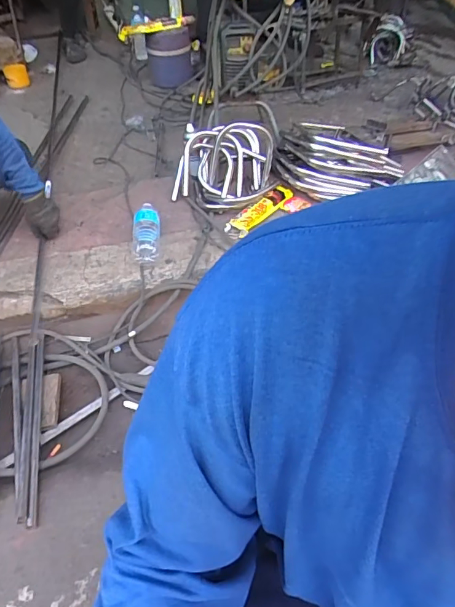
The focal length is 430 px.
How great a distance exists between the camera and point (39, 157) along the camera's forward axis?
154.3cm

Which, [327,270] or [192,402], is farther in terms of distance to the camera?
[192,402]

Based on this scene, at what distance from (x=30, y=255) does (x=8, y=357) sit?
289 mm

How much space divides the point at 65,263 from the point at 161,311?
0.308 meters

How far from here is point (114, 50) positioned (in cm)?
230.9

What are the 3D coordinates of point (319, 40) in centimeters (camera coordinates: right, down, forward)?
(38.0, -108.6, 178.2)

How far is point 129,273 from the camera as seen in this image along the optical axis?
3.882ft

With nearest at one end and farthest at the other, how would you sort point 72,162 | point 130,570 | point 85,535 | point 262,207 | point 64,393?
point 130,570 → point 85,535 → point 64,393 → point 262,207 → point 72,162

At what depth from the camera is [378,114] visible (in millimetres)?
1681

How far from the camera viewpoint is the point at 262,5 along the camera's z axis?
4.013 ft

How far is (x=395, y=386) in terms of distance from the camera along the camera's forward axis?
7.62 inches

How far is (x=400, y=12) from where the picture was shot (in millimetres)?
2018

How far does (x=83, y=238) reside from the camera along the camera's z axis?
1260 mm

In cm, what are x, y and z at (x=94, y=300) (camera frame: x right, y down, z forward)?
(-35.5, -0.9, 115.5)

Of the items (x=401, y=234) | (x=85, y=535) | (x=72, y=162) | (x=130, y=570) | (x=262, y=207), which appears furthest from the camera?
(x=72, y=162)

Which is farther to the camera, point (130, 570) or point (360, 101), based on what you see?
point (360, 101)

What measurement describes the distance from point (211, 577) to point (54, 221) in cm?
114.7

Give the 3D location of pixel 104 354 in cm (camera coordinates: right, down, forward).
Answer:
(-32.7, 13.5, 114.4)

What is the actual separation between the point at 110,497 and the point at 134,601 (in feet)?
2.040

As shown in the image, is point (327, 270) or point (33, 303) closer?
point (327, 270)

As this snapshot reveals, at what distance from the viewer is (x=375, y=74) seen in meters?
1.887

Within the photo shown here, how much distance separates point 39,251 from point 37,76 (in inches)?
58.10

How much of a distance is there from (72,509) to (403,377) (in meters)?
0.842
